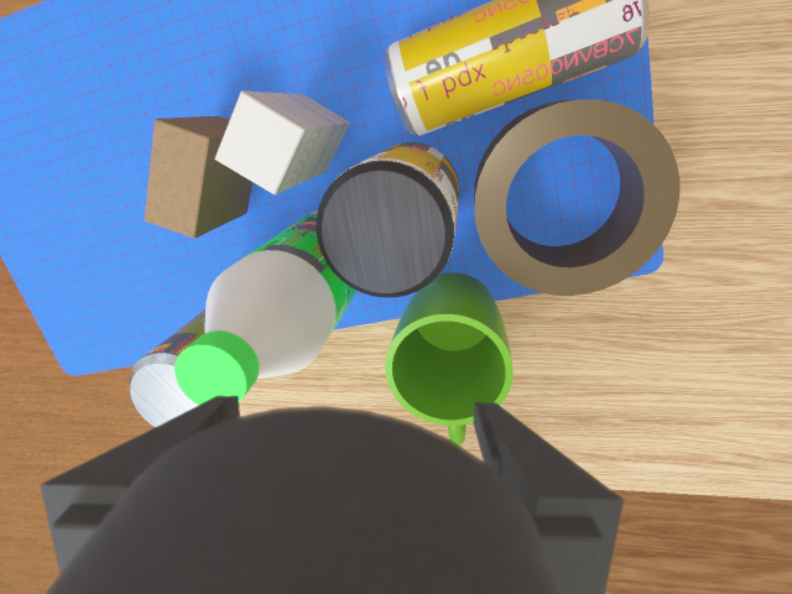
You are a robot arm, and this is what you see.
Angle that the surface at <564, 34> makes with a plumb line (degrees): 81°
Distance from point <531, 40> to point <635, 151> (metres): 0.082 m
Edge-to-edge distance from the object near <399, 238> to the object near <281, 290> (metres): 0.010 m
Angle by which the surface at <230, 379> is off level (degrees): 0°
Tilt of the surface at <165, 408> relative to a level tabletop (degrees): 0°
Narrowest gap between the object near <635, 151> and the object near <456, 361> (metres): 0.021 m
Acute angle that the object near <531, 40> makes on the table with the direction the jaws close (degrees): 21°
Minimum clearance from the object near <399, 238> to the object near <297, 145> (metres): 0.026 m
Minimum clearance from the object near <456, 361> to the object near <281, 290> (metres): 0.033 m
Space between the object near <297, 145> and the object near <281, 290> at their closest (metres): 0.026 m
